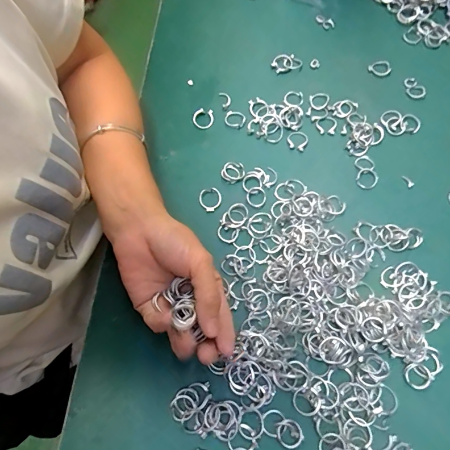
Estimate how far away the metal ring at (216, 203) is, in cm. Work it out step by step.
Edges: (210, 188), (210, 212)
Real size ≈ 2.5 cm
Apparent size = 212 − 188 = 24 px
Focal length ≈ 360 px
Distance from the camera = focal length × real size ÷ apparent size = 360 × 2.5 ÷ 24 = 37.5 cm
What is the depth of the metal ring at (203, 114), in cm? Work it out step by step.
Edges: (202, 108), (202, 130)
Real size ≈ 2.4 cm
Apparent size = 130 − 108 = 22 px
Distance from the camera = focal length × real size ÷ apparent size = 360 × 2.4 ÷ 22 = 39.3 cm
